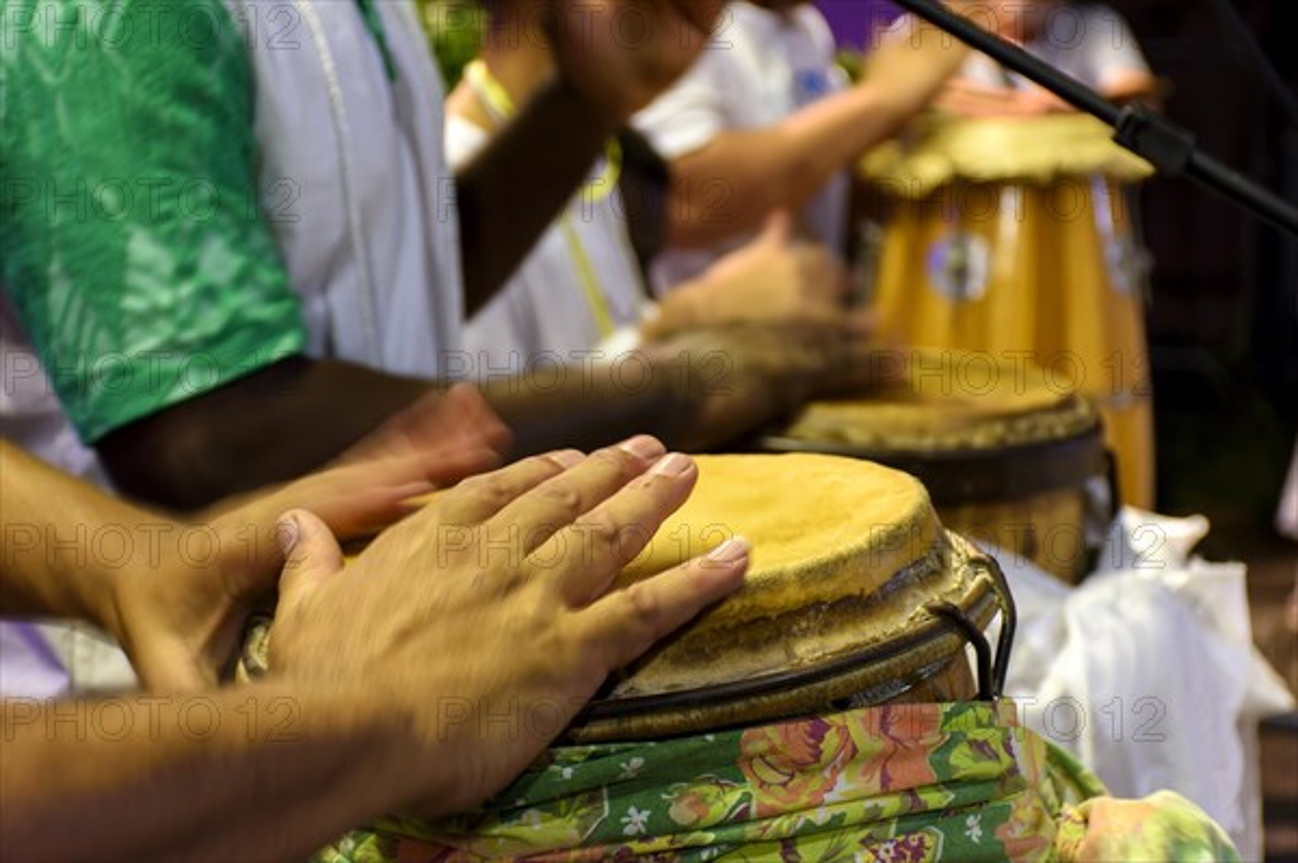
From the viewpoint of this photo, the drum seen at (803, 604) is 958 mm away.
